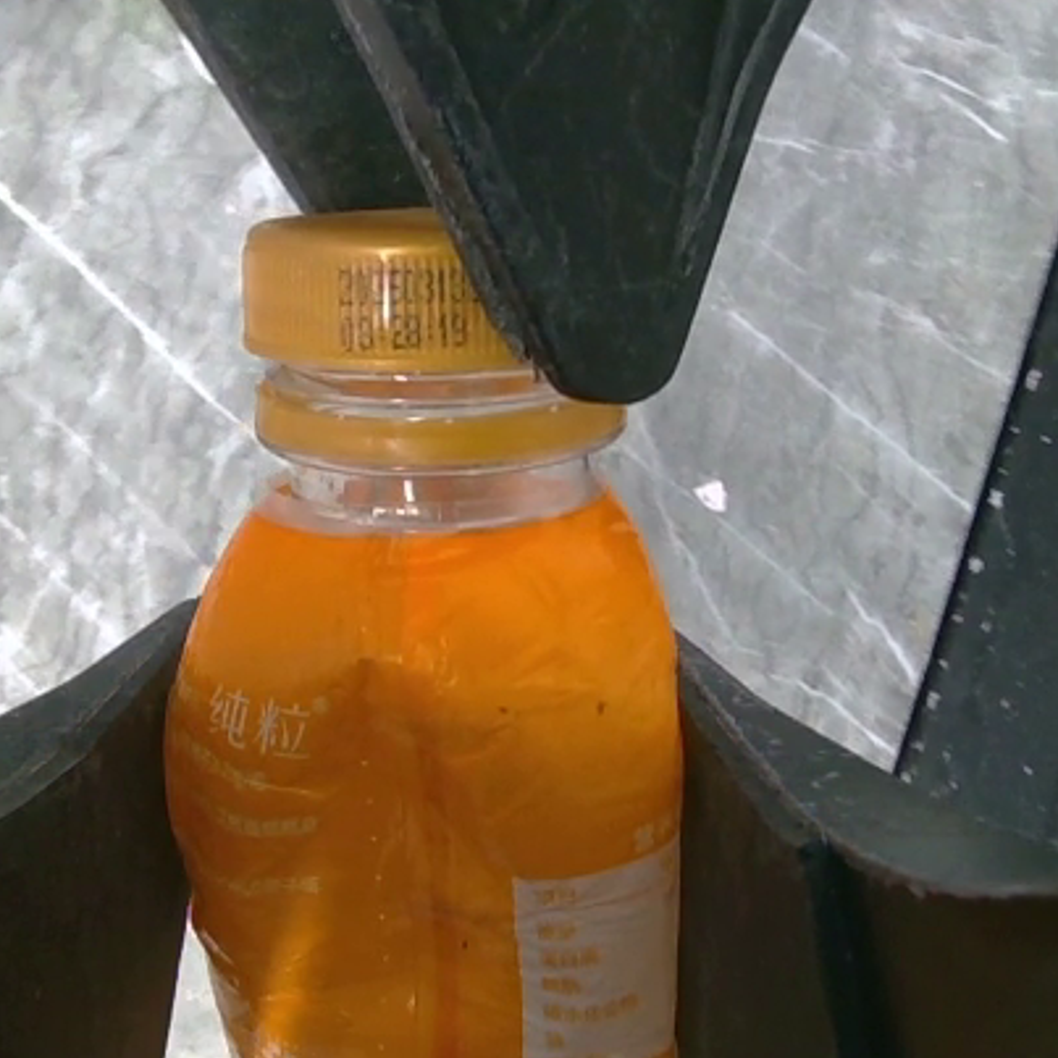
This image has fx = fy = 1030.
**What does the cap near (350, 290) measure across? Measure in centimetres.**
about 1.5 centimeters

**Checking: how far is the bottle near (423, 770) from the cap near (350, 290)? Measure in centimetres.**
about 4.5 centimeters

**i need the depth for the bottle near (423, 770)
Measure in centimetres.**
about 9.7 centimeters

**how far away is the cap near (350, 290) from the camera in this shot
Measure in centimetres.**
about 9.5 centimeters

